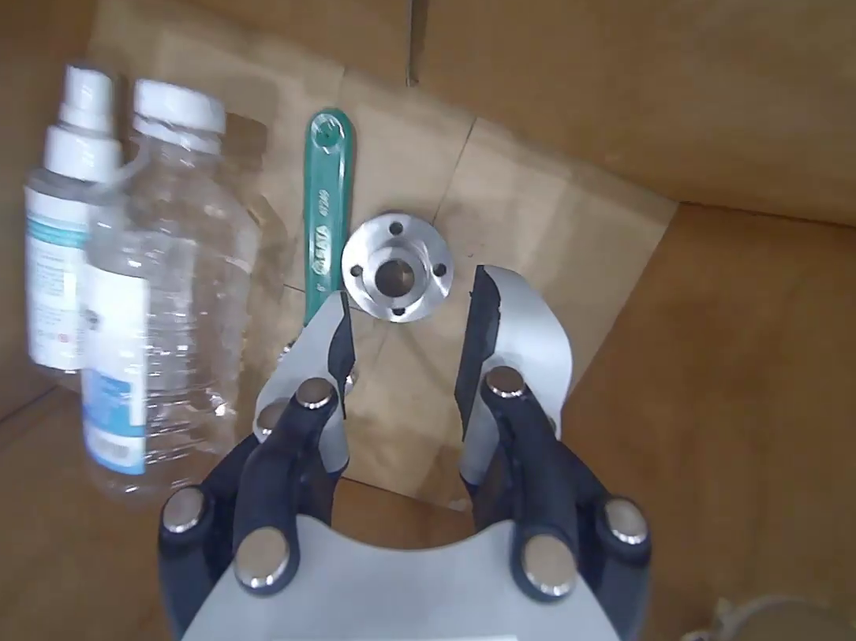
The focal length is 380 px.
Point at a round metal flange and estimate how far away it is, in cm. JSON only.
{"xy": [398, 270], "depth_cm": 18.4}
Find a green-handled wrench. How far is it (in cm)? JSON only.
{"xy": [326, 199], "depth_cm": 17.5}
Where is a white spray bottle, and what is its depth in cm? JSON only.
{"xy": [70, 215], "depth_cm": 15.1}
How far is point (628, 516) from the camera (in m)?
0.067
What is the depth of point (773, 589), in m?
0.090
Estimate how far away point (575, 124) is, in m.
0.122
